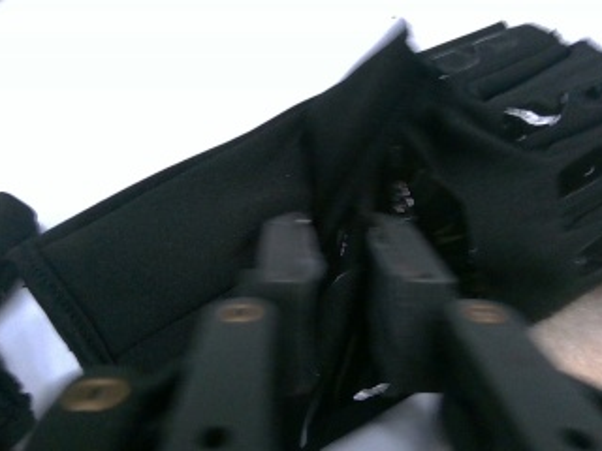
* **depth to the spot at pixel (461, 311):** 70 millimetres.
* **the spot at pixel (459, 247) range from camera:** 96 millimetres.
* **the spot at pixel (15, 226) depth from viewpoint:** 116 millimetres.
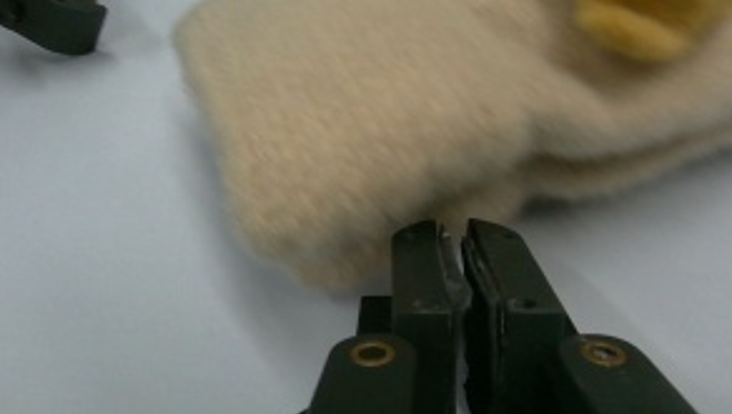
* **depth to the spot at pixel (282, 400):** 110 millimetres.
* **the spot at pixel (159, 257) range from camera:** 134 millimetres.
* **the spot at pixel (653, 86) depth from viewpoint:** 98 millimetres.
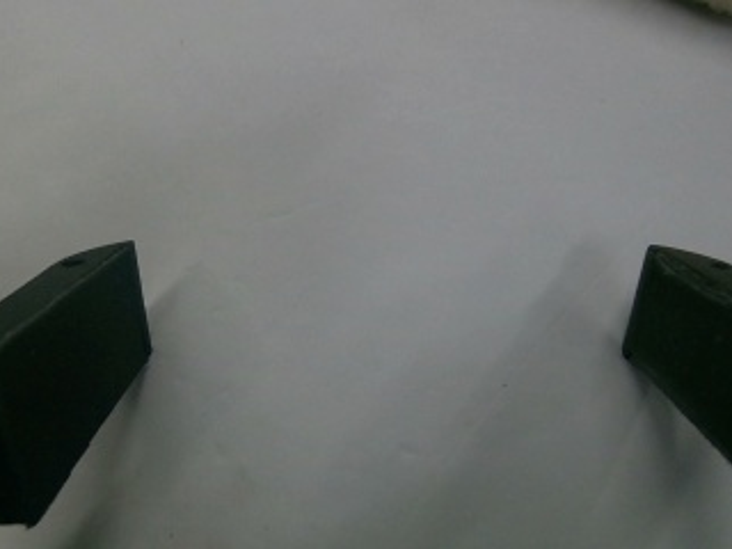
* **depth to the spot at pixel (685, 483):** 89 millimetres.
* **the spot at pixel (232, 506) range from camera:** 85 millimetres.
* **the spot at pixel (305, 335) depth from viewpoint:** 98 millimetres.
